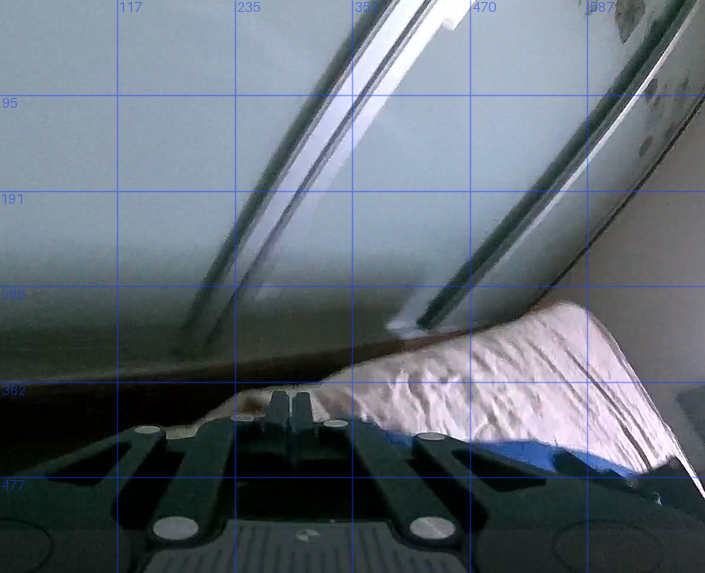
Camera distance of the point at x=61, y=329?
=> roughly 47.7 cm
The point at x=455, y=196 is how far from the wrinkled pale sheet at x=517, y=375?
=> roughly 47.6 cm
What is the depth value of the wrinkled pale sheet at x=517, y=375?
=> roughly 41.0 cm
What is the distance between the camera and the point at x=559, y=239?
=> roughly 135.3 cm
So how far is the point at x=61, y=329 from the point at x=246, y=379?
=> roughly 35.6 cm
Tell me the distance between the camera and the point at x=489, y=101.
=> roughly 62.6 cm
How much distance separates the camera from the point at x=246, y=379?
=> roughly 75.7 cm
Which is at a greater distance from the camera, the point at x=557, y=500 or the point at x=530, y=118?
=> the point at x=530, y=118
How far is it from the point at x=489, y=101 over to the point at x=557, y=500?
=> roughly 67.5 cm
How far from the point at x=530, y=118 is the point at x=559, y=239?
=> roughly 73.5 cm
